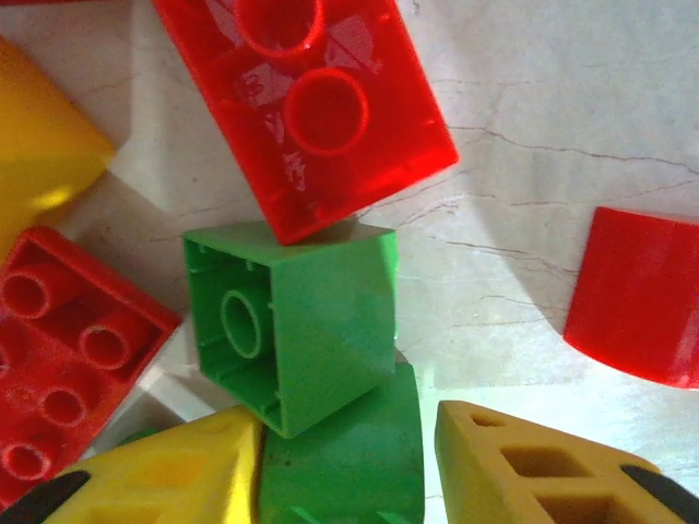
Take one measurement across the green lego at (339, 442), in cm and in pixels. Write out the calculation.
Real size ≈ 2.9 cm
Opposite edges: (265, 442), (422, 442)
Size in the image = 422 - 265 = 157 px
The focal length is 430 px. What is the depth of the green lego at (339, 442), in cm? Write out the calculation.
Distance = focal length · real size / size in the image = 430 · 2.9 / 157 = 7.9 cm
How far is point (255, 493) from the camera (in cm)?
8.0
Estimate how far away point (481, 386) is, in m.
0.104
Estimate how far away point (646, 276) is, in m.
0.084
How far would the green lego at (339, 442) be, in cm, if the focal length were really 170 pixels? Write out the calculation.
Distance = focal length · real size / size in the image = 170 · 2.9 / 157 = 3.1 cm
